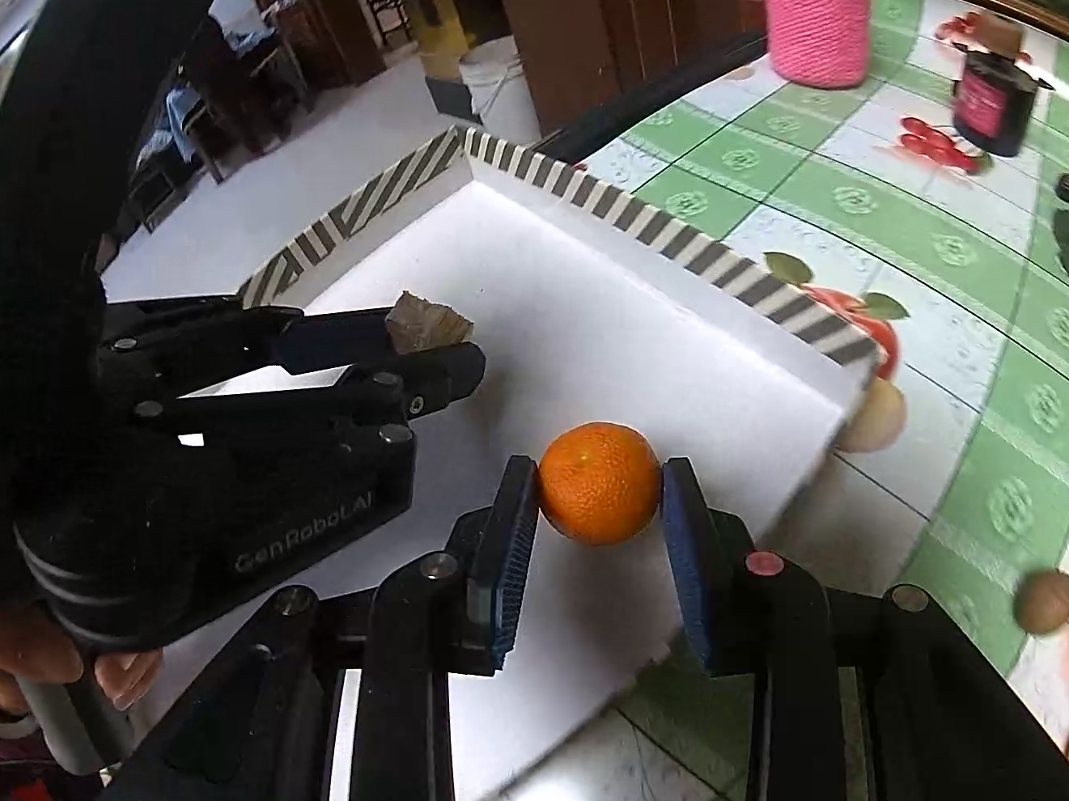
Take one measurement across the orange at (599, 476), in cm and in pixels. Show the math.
Actual span ≈ 3.1 cm
Opposite edges: (599, 422), (599, 545)
Apparent span = 545 − 422 = 123 px
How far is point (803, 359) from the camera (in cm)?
15.8
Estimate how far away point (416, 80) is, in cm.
262.5
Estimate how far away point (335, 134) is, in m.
2.397
